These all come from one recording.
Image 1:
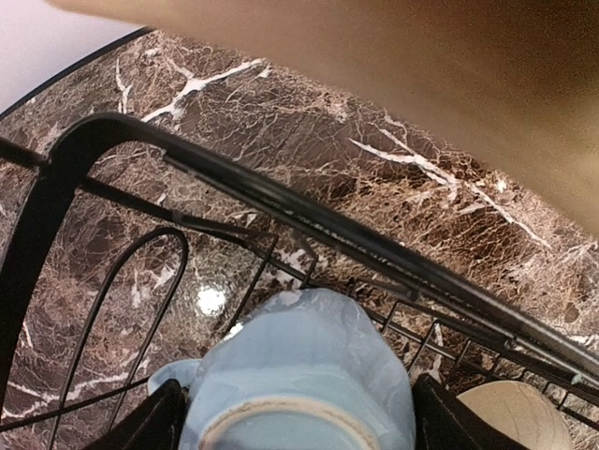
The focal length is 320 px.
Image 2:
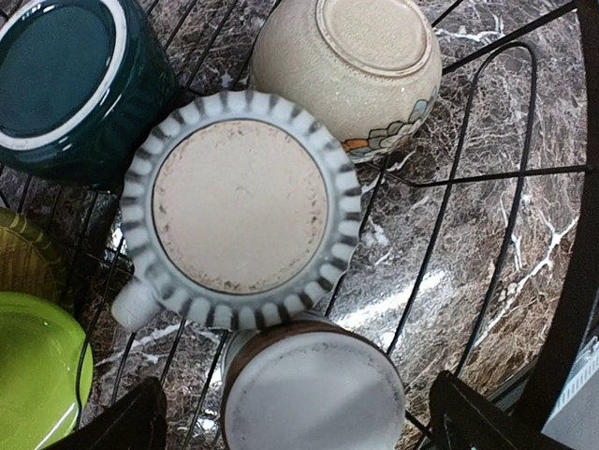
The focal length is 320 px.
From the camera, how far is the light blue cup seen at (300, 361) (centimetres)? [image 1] Estimated at 7.5 cm.
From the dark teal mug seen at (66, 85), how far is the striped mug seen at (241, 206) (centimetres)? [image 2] Around 7.8 cm, point to point.
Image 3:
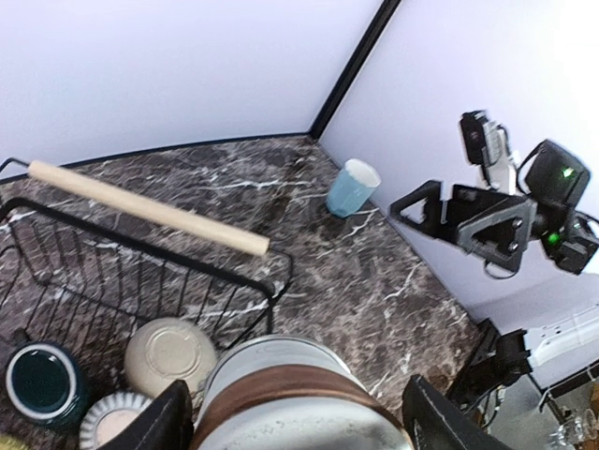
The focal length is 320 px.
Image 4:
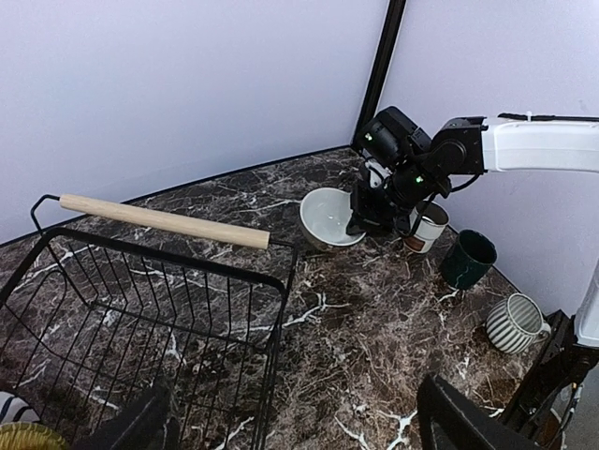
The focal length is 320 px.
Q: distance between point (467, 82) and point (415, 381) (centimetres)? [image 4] Roughly 62.8 cm in a straight line.
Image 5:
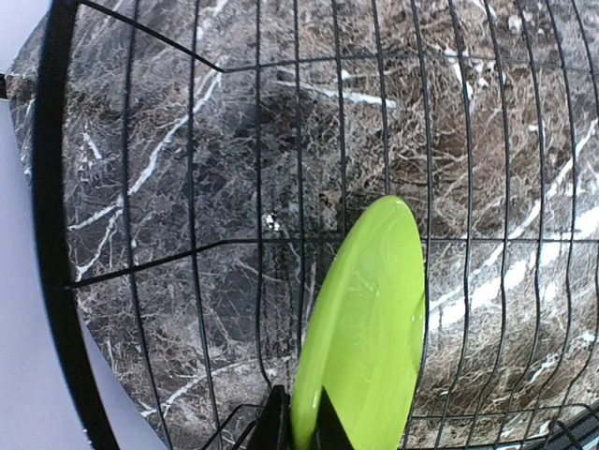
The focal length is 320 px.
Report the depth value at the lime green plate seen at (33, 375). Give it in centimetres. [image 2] Roughly 13.1 cm from the viewpoint.
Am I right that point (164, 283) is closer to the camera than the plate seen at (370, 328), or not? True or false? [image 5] False
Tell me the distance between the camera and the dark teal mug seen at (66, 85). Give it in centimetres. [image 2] Close to 8.5 cm.
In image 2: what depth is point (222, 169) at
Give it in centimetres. Roughly 10.1 cm.
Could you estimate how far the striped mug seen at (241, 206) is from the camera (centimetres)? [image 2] 10.2 cm.
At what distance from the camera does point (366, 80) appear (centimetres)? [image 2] Estimated at 12.8 cm.
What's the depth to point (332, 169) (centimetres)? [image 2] Maybe 11.2 cm.
